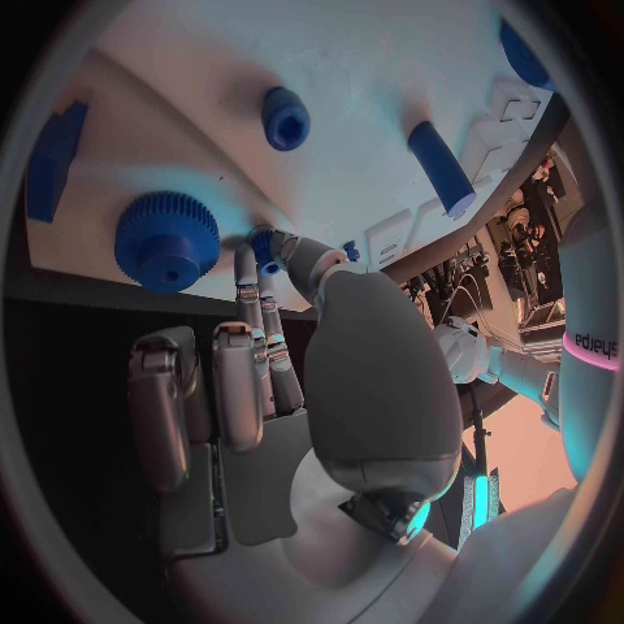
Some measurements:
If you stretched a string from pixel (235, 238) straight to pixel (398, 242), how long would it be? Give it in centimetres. Roughly 19.0 cm.
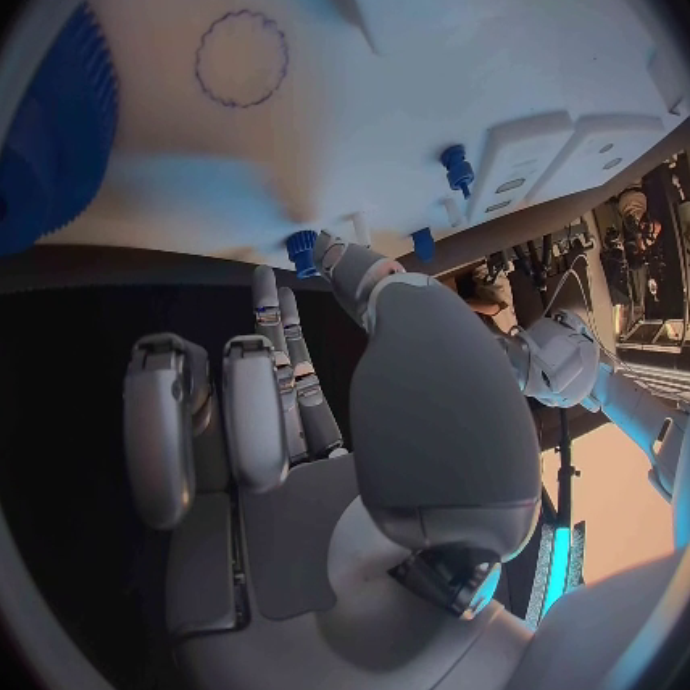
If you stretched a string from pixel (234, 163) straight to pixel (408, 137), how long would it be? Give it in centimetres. Roughly 7.1 cm.
